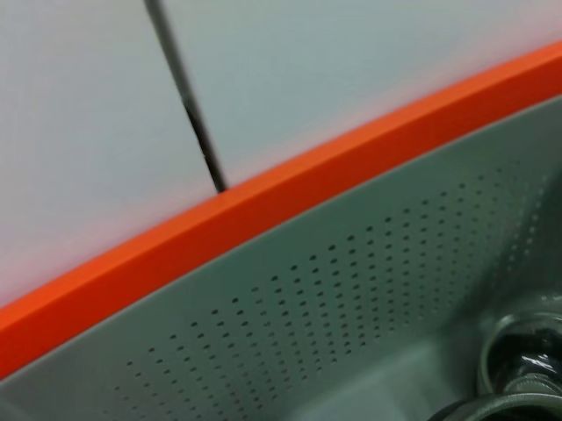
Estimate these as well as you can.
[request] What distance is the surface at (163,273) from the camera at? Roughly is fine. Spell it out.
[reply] Twenty centimetres
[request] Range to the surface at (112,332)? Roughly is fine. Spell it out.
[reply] Twenty-one centimetres
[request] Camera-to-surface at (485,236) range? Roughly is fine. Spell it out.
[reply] Twenty-nine centimetres
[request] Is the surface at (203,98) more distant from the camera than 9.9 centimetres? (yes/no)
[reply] Yes
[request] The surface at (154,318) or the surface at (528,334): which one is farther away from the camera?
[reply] The surface at (528,334)
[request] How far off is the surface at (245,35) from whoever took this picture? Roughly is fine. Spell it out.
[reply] Seventeen centimetres
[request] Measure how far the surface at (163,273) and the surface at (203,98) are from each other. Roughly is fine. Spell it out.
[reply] Seven centimetres
